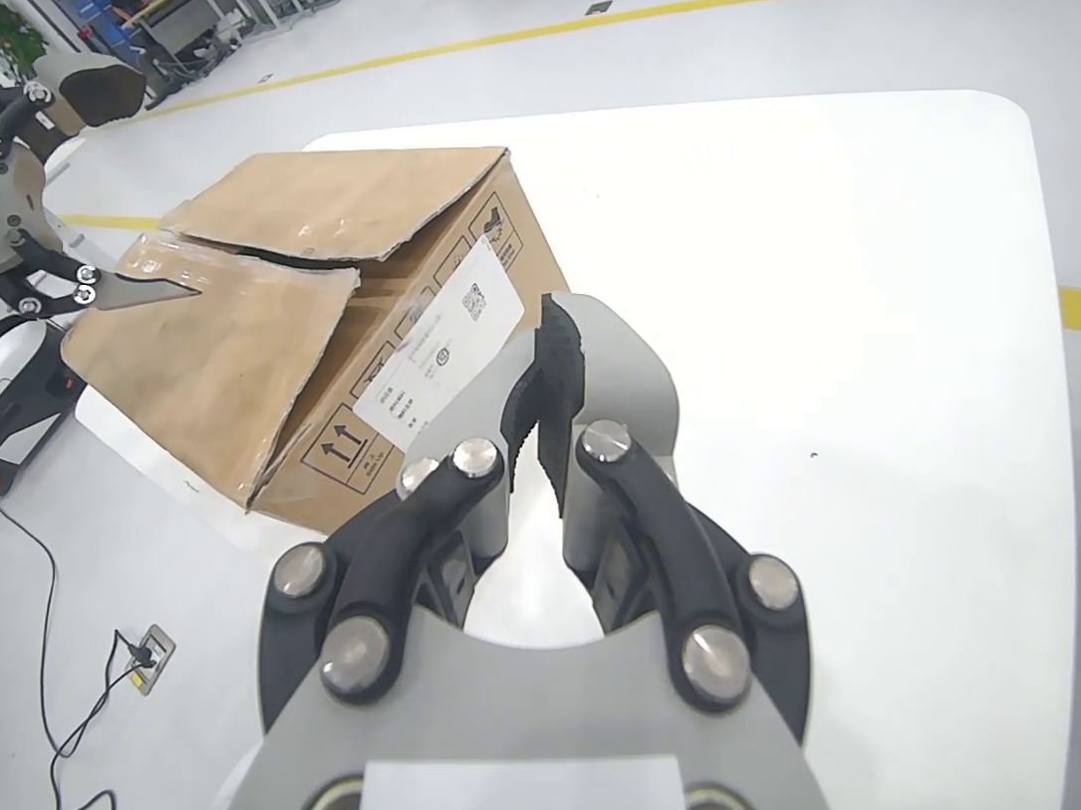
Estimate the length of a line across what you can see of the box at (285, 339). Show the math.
True size: about 23.5 cm
Edge pixels: (180, 460), (453, 149)
Size in pixels = sqrt((453 - 180)^2 + (460 - 149)^2) = 414 px
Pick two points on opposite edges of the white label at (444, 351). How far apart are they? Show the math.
True size: about 12.5 cm
Edge pixels: (382, 433), (505, 273)
Size in pixels = sqrt((505 - 382)^2 + (433 - 273)^2) = 202 px
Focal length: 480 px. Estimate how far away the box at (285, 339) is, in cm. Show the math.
Depth = focal length * true size / size in pixels = 480 * 23.5 / 414 = 27.2 cm
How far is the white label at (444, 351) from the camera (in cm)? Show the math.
Depth = focal length * true size / size in pixels = 480 * 12.5 / 202 = 29.7 cm
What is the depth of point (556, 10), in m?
2.38
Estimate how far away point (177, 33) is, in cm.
419.1
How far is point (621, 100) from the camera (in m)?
1.73
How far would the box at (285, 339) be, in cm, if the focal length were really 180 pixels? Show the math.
Depth = focal length * true size / size in pixels = 180 * 23.5 / 414 = 10.2 cm
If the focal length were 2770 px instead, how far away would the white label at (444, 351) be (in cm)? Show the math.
Depth = focal length * true size / size in pixels = 2770 * 12.5 / 202 = 171.4 cm
